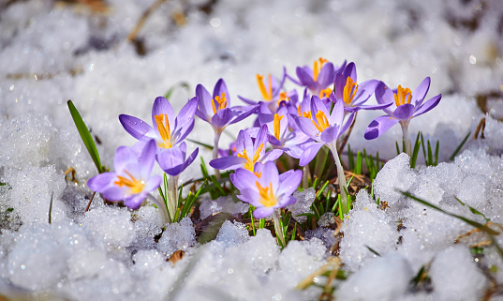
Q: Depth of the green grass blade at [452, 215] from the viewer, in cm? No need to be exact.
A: 32 centimetres
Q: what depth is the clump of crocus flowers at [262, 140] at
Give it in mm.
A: 350 millimetres
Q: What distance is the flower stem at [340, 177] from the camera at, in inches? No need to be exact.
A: 14 inches
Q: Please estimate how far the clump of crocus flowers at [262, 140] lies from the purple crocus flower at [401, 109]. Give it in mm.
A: 91 millimetres
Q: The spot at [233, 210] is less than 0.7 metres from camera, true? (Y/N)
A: Y
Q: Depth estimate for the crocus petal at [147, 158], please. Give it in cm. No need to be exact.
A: 32 centimetres
